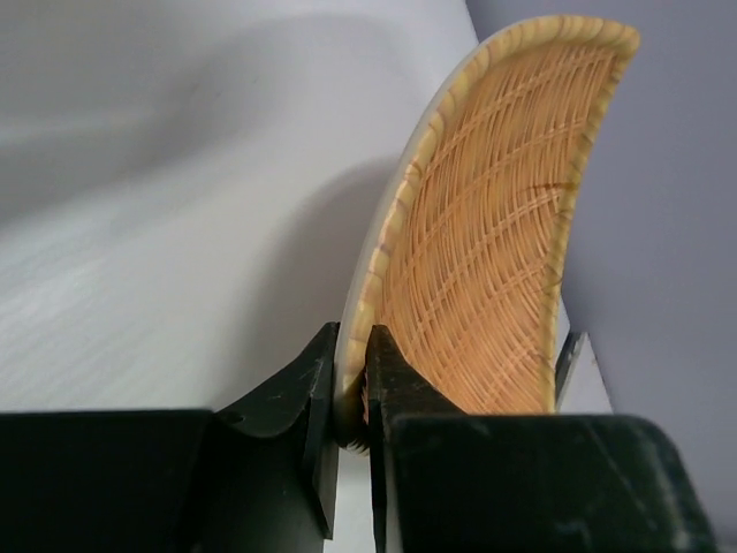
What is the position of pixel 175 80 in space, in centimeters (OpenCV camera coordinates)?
(-6.5, -6.7, 14.8)

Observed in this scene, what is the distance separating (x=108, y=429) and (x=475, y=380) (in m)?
0.207

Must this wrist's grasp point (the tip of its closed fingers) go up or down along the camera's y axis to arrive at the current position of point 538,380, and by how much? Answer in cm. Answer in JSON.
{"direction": "down", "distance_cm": 3.7}

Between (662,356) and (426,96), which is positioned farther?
(662,356)

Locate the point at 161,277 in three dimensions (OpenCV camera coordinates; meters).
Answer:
(-0.064, -0.002, 0.137)

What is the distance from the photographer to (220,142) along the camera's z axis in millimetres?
159

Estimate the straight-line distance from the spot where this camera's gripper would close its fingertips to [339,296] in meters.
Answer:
0.047

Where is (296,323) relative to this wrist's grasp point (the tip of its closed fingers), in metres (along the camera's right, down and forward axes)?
(-0.023, -0.001, 0.026)

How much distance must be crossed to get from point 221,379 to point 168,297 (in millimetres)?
32

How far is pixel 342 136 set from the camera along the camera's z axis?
209 mm

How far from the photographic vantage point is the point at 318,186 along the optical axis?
0.193m

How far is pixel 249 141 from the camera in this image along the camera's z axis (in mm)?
168

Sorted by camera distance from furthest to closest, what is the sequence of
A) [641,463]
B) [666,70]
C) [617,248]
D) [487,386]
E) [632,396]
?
[632,396] → [617,248] → [666,70] → [487,386] → [641,463]

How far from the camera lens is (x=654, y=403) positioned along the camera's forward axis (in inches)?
18.32

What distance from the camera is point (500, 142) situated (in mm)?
187

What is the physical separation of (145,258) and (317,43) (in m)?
0.130

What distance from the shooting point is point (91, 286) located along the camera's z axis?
0.401 ft

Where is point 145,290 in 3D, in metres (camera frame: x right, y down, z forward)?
(-0.067, 0.002, 0.133)

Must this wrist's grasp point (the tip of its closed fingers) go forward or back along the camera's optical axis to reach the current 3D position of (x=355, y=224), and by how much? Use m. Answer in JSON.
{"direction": "forward", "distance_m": 0.059}

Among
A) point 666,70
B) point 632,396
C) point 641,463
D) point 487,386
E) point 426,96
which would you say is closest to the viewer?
point 641,463

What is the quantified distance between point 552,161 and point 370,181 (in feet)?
0.287

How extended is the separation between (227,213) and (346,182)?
0.066 metres

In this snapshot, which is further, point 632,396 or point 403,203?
point 632,396

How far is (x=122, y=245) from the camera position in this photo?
13.0 centimetres

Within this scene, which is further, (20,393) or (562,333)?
(562,333)

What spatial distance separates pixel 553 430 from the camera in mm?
33

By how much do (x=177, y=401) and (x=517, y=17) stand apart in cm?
36.6
